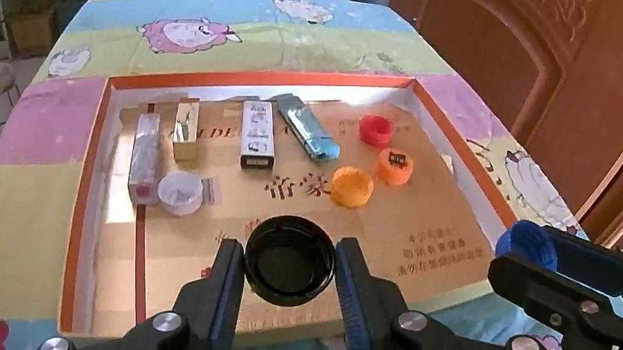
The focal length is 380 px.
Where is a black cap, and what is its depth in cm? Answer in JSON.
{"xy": [289, 262], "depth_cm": 13.0}
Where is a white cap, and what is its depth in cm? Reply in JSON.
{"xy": [179, 193], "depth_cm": 24.9}
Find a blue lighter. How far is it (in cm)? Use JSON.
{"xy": [309, 128], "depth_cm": 31.3}
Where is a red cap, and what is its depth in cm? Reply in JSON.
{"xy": [375, 129], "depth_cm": 33.8}
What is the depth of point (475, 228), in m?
0.275
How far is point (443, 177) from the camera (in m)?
0.307
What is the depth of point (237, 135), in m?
0.312
